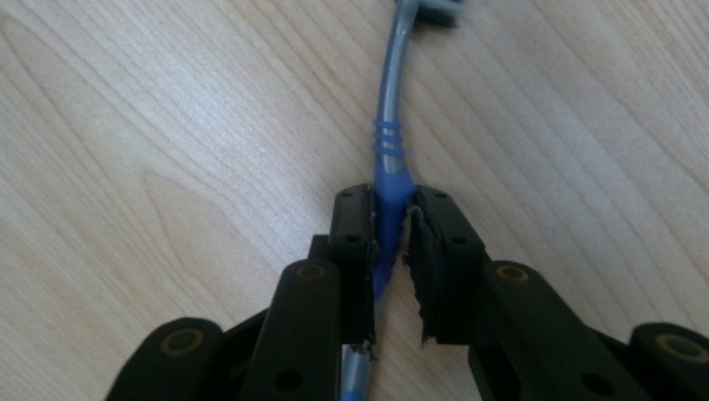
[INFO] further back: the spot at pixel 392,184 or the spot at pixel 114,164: the spot at pixel 114,164
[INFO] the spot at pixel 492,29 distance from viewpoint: 10.0 centimetres
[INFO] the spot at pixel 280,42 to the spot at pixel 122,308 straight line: 9.9 centimetres
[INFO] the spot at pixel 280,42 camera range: 10.3 centimetres
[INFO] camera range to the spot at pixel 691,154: 10.5 centimetres
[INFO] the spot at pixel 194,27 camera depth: 10.3 centimetres
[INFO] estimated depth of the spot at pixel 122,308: 12.0 centimetres
